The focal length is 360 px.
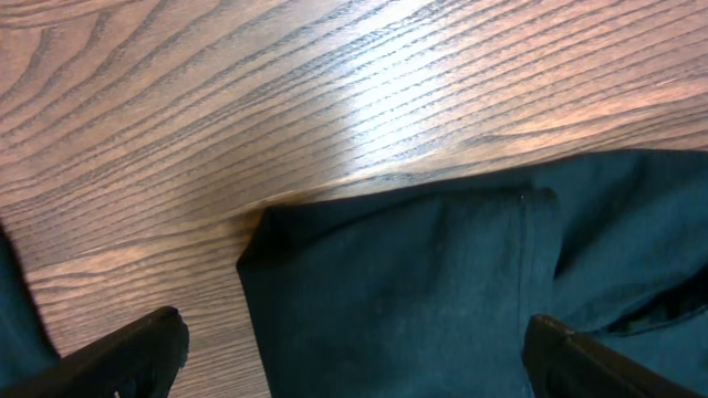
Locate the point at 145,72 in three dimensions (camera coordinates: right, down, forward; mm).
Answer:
(-114, -70, 194)

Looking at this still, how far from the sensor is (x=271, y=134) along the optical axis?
0.206 metres

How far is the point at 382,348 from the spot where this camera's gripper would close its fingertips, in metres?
0.126

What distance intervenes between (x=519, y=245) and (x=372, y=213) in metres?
0.084

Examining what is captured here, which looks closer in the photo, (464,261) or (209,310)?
(464,261)

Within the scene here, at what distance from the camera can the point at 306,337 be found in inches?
8.14

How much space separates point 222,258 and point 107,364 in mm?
155

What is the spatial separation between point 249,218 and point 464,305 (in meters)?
0.135

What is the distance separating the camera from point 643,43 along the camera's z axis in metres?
0.212

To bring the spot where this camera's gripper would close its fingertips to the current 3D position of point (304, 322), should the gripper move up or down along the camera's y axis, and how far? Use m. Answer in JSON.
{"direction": "down", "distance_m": 0.036}

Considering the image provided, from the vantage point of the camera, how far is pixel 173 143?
20.3 centimetres

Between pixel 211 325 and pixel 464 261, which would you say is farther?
pixel 211 325

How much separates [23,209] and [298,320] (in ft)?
0.554

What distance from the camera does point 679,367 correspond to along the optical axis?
0.784 ft

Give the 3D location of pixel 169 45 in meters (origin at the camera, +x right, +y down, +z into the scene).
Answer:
(-0.100, -0.083, 0.193)

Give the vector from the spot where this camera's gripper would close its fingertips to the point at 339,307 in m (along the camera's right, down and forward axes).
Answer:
(-0.008, 0.028, 0.110)

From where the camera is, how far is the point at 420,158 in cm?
21.5

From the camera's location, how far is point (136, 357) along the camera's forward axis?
2.94 inches

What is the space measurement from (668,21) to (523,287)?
179 millimetres

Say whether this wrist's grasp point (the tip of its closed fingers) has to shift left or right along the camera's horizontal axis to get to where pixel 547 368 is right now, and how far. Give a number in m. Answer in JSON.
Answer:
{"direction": "right", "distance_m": 0.047}

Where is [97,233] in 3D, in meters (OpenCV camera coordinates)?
(-0.151, 0.020, 0.209)

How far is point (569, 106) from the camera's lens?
216mm

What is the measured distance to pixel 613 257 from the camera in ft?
0.673

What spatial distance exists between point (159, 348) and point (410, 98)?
0.570 feet
